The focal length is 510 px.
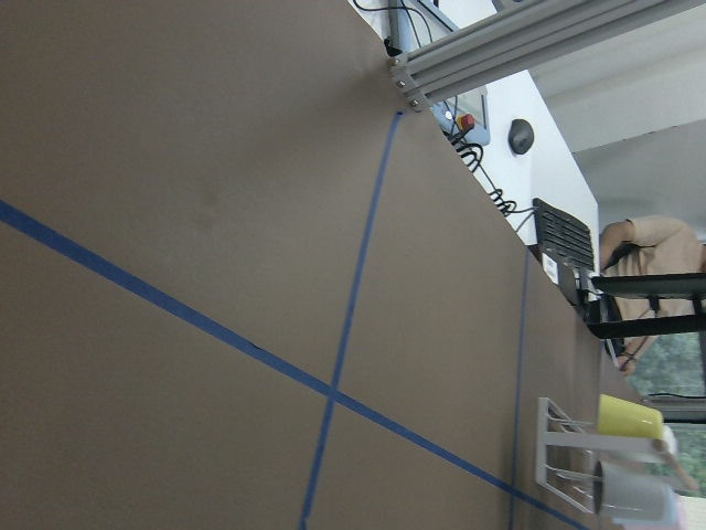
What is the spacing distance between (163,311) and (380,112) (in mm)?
353

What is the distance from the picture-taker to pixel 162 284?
34.5 centimetres

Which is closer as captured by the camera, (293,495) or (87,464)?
(87,464)

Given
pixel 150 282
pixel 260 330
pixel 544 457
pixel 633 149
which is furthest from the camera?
pixel 633 149

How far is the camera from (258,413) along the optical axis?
15.39 inches

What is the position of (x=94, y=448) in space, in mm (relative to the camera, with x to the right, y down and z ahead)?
(-150, 104, 295)

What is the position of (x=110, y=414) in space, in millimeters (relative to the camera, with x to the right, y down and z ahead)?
(-145, 87, 306)

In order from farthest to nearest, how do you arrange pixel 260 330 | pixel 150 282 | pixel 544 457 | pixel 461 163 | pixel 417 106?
pixel 544 457 > pixel 461 163 > pixel 417 106 > pixel 260 330 > pixel 150 282

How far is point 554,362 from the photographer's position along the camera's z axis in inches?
35.78

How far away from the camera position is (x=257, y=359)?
39.8 centimetres

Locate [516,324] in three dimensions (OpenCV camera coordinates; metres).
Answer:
(0.255, 0.088, 0.803)

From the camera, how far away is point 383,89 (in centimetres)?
59.5

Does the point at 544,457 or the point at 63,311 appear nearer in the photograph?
the point at 63,311

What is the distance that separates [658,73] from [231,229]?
250.4 cm

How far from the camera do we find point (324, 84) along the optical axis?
512 mm

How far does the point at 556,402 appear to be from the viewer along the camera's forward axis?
88.7cm

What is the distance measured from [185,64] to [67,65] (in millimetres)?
90

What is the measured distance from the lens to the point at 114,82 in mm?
338

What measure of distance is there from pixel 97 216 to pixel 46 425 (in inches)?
4.87

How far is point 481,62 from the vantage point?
556 millimetres

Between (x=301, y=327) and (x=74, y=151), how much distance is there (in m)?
0.217

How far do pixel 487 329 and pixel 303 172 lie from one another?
15.09 inches

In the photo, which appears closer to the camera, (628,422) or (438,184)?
(438,184)
